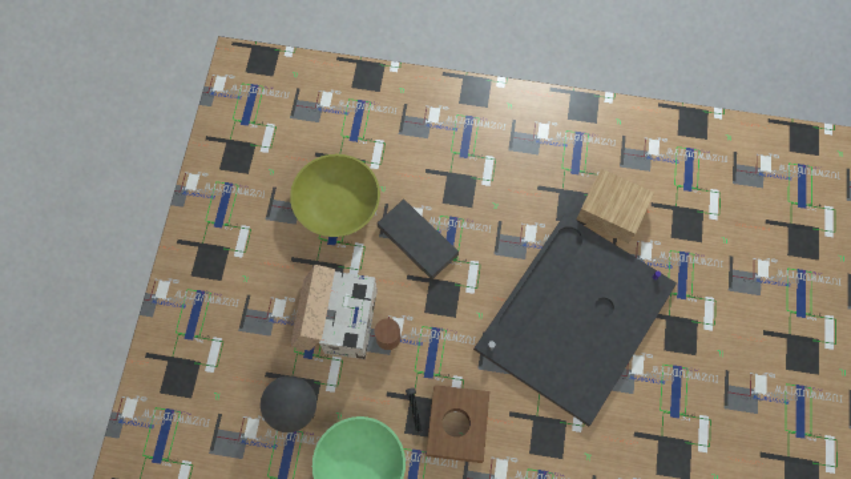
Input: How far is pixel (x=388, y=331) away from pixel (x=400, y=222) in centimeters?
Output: 15.3 cm.
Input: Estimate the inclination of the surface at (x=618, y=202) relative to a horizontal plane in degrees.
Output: 0 deg.
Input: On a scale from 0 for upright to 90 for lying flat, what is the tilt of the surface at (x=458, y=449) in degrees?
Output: 90 deg.
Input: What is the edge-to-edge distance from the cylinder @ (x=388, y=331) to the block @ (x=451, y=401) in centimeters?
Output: 7.0 cm.
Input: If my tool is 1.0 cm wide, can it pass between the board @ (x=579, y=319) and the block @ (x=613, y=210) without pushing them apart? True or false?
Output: False.
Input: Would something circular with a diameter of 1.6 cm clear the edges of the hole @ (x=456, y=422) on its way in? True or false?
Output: True.
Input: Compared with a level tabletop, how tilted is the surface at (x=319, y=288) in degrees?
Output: 18 deg.
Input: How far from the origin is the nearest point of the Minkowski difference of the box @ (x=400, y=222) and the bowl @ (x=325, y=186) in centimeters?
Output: 1.1 cm.
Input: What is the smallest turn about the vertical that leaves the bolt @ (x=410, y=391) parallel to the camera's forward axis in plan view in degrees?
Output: 13 deg.
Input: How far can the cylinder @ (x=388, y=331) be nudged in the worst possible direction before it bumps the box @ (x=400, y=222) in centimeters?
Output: 7.8 cm.
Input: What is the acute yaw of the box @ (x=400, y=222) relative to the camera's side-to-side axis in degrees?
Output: 46 deg.
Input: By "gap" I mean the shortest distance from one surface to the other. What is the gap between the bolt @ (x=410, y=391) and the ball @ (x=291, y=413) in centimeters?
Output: 11.0 cm.
